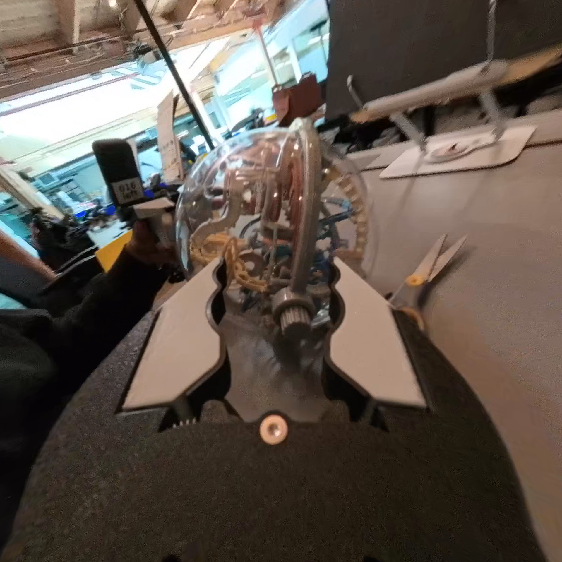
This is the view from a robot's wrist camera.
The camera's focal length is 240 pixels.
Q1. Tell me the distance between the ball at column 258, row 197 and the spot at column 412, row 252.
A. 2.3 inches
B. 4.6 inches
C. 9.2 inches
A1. C

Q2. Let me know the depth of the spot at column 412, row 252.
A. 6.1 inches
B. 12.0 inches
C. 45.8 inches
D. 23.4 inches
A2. B

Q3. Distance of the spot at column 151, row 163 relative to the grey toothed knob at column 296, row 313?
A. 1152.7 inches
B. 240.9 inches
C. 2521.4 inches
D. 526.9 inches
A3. B

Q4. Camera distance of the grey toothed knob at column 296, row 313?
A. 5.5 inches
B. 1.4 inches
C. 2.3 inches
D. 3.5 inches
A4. A

